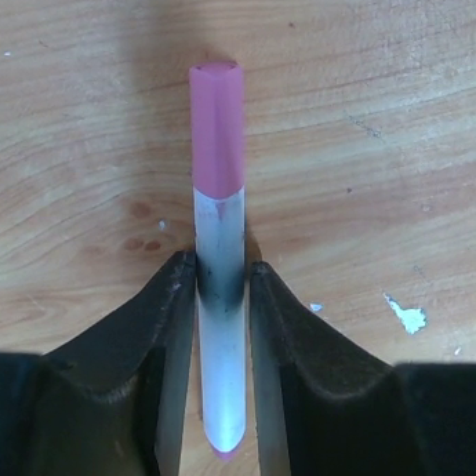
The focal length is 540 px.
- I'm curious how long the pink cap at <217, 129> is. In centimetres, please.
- 3.3cm
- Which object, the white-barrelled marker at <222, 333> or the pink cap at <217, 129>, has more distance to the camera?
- The white-barrelled marker
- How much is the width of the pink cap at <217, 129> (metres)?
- 0.012m
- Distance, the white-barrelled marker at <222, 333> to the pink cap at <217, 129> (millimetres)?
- 58mm
